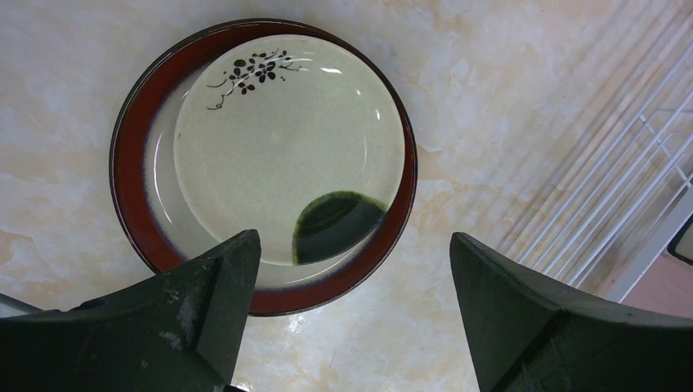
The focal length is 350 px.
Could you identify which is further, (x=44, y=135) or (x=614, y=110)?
(x=614, y=110)

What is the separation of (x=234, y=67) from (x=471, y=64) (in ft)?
0.60

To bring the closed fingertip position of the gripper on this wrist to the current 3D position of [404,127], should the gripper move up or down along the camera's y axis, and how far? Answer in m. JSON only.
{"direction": "up", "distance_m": 0.068}

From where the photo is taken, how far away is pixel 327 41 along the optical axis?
0.23 metres

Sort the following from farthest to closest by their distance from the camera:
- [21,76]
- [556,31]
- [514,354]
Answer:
[556,31] → [21,76] → [514,354]

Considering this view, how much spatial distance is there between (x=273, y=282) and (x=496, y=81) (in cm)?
24.3

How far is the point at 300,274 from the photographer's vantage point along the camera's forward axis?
271 millimetres

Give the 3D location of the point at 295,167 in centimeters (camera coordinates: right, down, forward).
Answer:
(-4.0, -2.0, 24.9)

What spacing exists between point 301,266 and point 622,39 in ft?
1.14

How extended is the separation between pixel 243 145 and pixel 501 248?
0.816 ft

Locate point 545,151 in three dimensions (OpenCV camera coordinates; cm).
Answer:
(17.7, -4.1, 32.2)

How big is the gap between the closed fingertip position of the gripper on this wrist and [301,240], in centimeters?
11.5

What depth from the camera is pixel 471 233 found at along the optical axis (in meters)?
0.32

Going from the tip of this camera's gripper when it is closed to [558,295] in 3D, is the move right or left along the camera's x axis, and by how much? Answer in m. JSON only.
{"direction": "right", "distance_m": 0.048}

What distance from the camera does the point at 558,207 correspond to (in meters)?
0.34

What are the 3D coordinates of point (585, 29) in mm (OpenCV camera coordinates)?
(203, -145, 304)

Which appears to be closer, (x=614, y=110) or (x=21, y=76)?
(x=21, y=76)

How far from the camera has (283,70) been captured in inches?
9.07

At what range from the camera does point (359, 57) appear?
233mm

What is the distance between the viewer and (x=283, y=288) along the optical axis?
10.55 inches

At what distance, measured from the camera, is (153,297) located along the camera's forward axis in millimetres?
78

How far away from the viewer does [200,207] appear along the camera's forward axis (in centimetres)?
22.6

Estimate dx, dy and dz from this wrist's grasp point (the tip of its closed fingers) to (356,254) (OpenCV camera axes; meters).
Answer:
(0.003, 0.026, 0.127)

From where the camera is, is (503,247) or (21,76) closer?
(21,76)

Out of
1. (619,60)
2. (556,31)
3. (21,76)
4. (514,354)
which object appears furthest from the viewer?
(619,60)

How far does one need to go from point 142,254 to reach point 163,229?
20 mm

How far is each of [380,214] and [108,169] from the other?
0.610 ft
